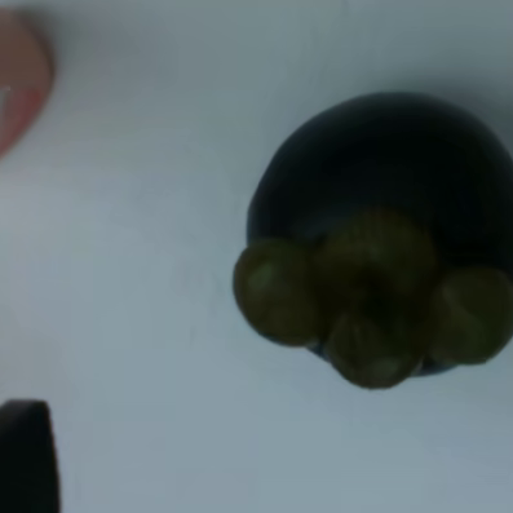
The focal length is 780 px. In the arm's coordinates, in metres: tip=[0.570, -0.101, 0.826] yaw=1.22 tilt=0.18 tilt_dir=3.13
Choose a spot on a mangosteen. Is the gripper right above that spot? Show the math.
Mangosteen: at (388, 237)
Where the gripper would land: (373, 368)
Gap right in the picture ≈ 0.003 m
Gap up in the picture ≈ 0.024 m
Picture right, in the arm's axes = (cos(yaw), sin(yaw)) = (cos(1.22), sin(1.22)) = (0.344, 0.939)
Picture up, in the arm's axes = (-sin(yaw), cos(yaw)) = (-0.939, 0.344)
Move = gap right × picture right + gap up × picture up = 0.003 × (0.344, 0.939) + 0.024 × (-0.939, 0.344) = (-0.022, 0.011) m
Target = tip + move = (0.570, -0.101) + (-0.022, 0.011) = (0.548, -0.090) m
Distance to move = √((-0.022)² + 0.011²) = 0.025 m
Lined up (within 0.02 m)? 0.025 ≥ 0.02, so no
